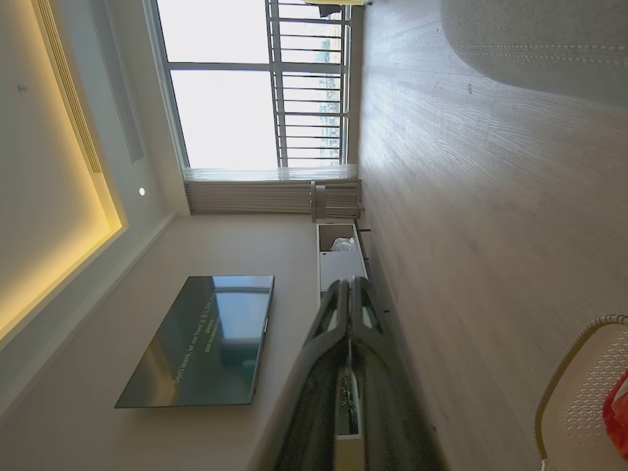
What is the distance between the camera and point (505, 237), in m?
about 0.790 m
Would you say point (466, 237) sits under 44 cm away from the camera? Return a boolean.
false
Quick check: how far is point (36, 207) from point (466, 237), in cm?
about 280.6 cm
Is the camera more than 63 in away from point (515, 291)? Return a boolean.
false
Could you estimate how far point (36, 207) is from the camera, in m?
about 2.407 m
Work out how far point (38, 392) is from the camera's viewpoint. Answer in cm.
about 202.3 cm
